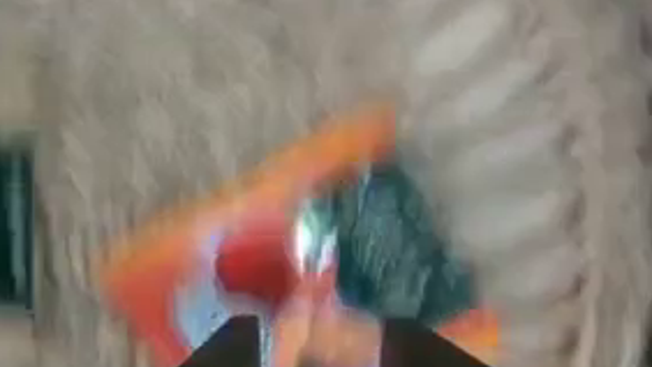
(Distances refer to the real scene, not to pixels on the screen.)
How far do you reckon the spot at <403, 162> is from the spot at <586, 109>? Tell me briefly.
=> About 1.9 inches.
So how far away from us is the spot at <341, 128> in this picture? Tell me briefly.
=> The depth is 7.1 inches.
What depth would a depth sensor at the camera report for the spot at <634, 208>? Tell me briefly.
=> The camera is 7.6 inches from the spot at <634, 208>.
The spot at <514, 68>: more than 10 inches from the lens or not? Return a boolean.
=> False
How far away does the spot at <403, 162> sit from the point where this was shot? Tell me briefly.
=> Roughly 7.2 inches from the viewpoint.
